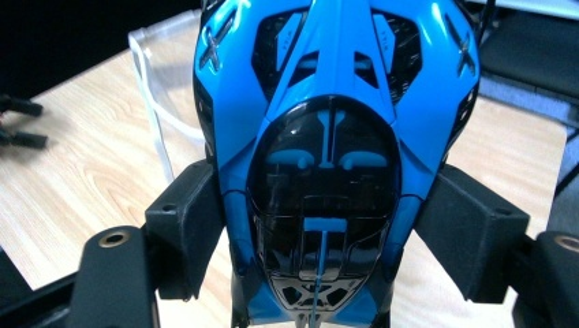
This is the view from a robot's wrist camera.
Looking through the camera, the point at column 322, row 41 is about six centimetres away.
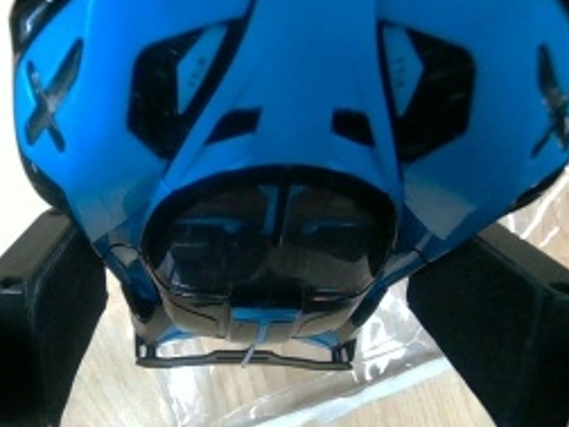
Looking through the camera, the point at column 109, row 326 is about twenty-four centimetres away.
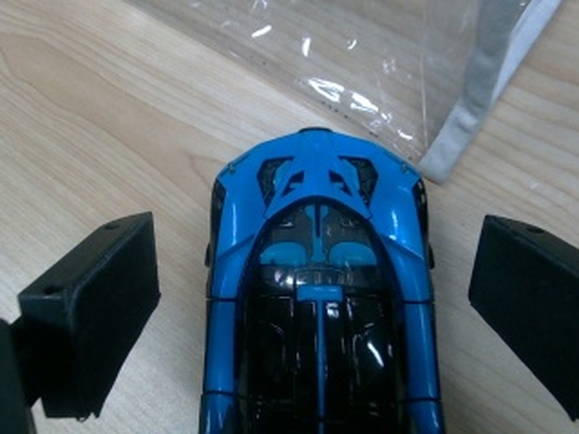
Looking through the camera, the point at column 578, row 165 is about fifteen centimetres away.
